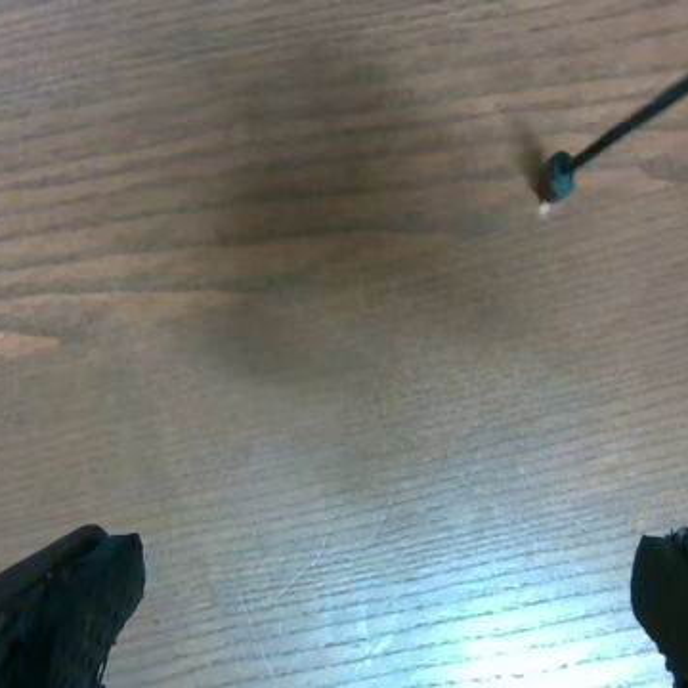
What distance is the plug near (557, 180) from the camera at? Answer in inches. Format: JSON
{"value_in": 9.7}
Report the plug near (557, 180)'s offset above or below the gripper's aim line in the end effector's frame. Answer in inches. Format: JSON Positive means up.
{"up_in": 0.9}
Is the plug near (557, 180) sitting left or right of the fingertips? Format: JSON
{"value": "right"}
